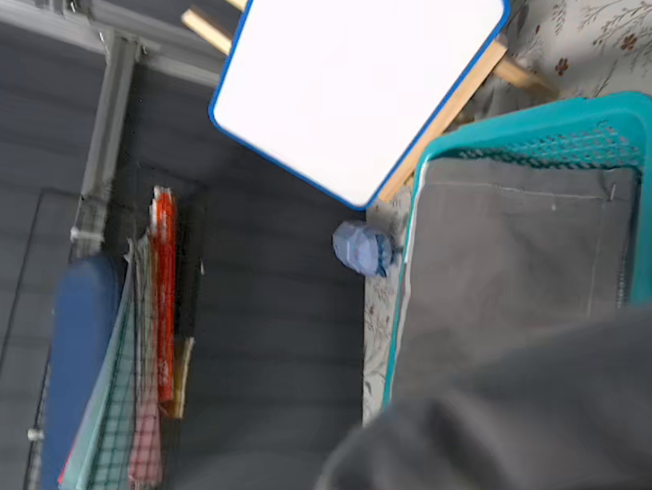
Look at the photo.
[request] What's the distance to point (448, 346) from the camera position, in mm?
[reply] 450 mm.
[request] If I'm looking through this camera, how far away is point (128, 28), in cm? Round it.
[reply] 78 cm.
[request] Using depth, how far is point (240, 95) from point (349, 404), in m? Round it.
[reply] 0.45 m.
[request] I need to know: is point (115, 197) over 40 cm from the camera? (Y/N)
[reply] Y.
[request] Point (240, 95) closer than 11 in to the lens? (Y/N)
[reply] N.
